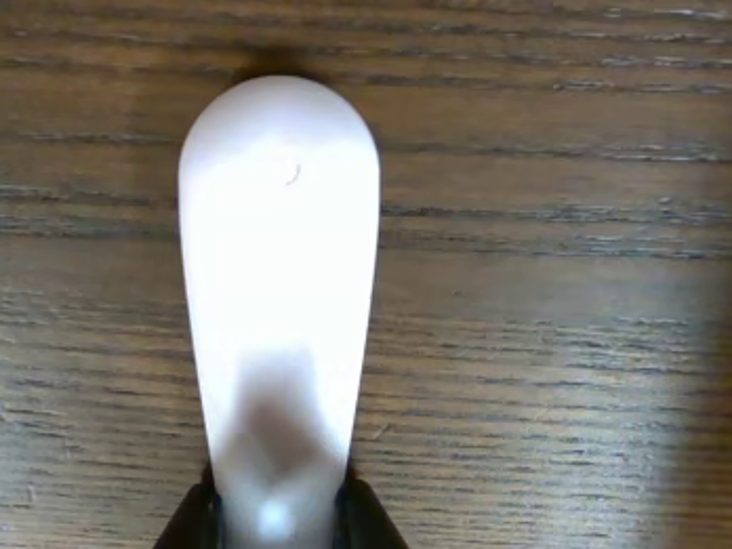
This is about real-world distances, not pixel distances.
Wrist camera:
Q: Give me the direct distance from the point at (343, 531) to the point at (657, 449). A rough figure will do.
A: Around 2 in.
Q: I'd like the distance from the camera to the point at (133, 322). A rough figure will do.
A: The point at (133, 322) sits about 3 in away.
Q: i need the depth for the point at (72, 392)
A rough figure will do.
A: Looks like 3 in.
